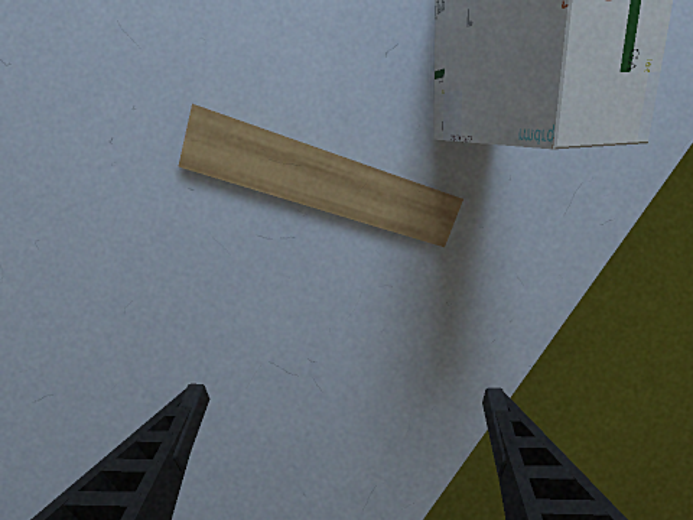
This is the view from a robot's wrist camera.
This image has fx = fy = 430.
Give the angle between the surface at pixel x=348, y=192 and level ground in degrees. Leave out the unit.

0

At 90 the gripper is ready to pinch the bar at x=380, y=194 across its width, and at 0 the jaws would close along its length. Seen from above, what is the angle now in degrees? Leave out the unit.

19

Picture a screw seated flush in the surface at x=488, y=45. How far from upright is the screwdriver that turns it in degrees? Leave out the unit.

90

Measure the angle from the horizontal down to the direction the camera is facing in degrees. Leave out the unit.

70

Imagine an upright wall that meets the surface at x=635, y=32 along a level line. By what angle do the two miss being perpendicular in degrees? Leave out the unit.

0

